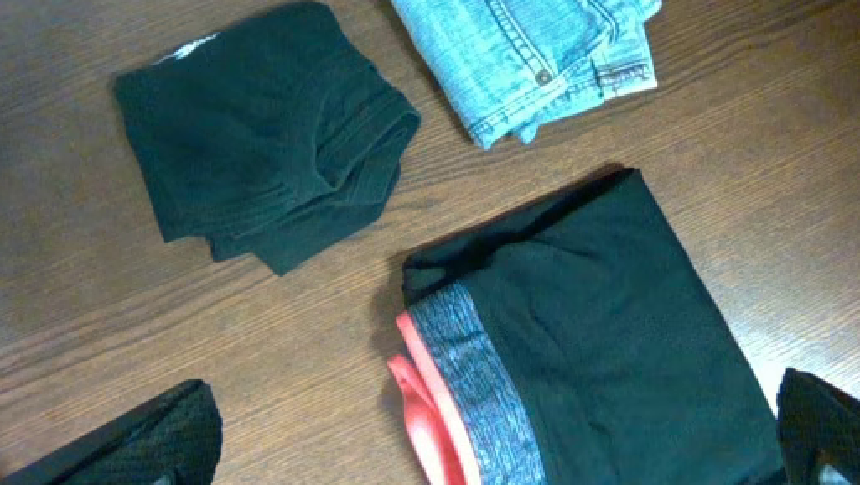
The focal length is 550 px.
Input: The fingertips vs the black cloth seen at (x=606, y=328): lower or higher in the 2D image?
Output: Lower.
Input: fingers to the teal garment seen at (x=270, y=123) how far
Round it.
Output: 29cm.
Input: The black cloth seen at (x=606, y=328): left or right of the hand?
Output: Right.
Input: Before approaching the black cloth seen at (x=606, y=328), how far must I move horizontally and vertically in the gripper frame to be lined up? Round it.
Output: Right 8cm; down 13cm.
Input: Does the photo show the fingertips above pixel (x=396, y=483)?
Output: Yes.
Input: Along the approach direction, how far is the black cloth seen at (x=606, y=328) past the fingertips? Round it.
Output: 20cm.
